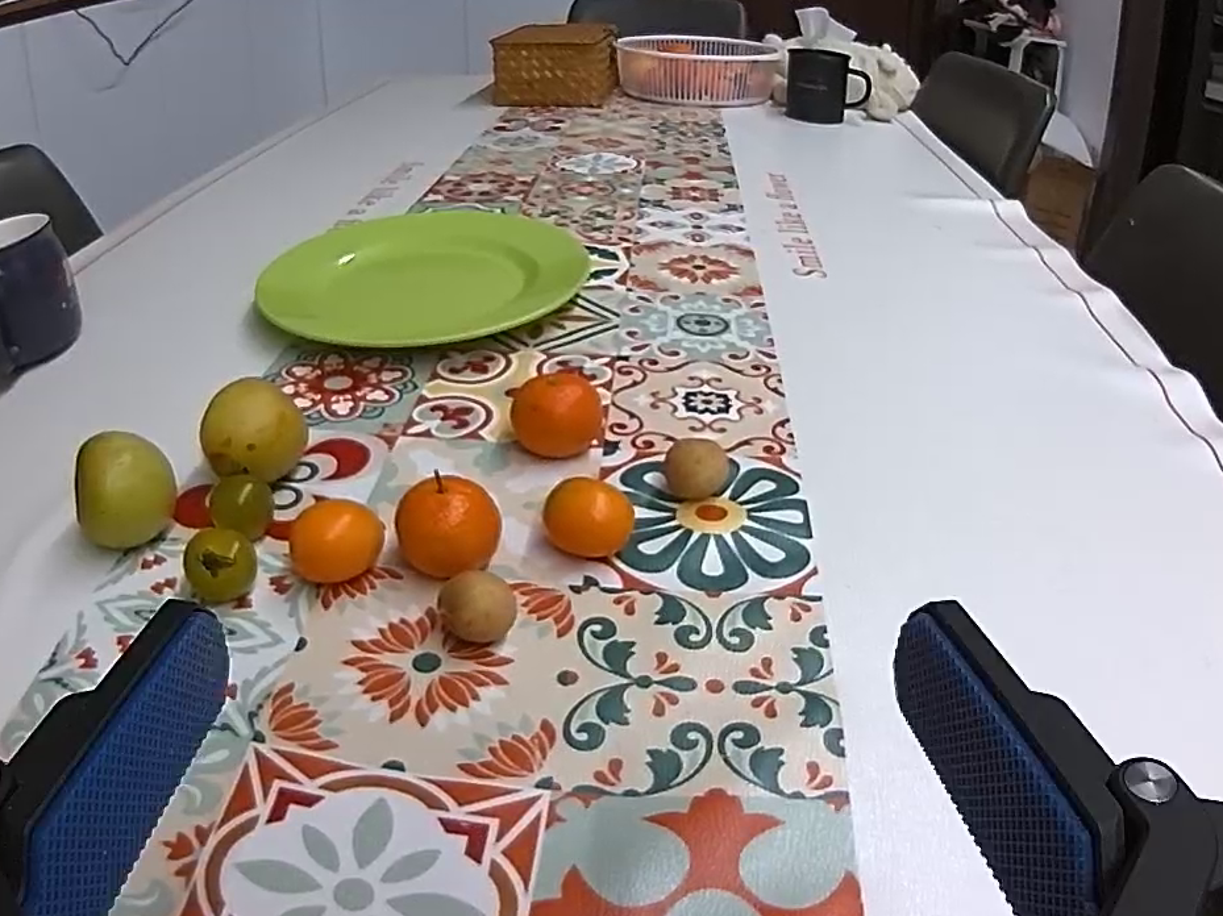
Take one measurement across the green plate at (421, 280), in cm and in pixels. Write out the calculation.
True span: about 21.6 cm
Opposite edges: (255, 301), (587, 259)
Apparent span = sqrt((587 - 255)^2 + (301 - 259)^2) = 335 px
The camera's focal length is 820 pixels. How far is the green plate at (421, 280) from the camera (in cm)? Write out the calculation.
Distance from the camera = focal length * true span / apparent span = 820 * 21.6 / 335 = 52.9 cm
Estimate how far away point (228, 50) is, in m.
1.613
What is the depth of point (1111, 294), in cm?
51.9
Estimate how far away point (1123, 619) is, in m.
0.260
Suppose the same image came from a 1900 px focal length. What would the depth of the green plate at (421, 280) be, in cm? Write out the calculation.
Distance from the camera = focal length * true span / apparent span = 1900 * 21.6 / 335 = 122.5 cm
